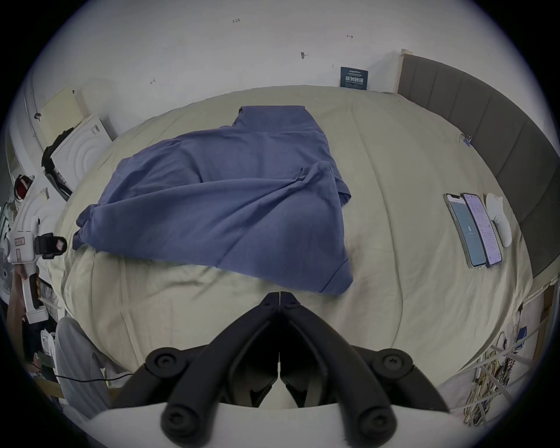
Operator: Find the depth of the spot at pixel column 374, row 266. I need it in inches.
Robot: 6.4 inches
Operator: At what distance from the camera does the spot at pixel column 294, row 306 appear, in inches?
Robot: 3.4 inches
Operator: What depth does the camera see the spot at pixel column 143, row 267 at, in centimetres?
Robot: 17.8 centimetres
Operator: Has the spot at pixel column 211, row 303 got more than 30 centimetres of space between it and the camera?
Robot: No
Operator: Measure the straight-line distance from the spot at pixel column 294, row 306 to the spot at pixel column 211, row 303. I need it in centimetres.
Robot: 11.3 centimetres
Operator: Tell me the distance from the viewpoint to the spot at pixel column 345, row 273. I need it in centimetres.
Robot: 15.3 centimetres
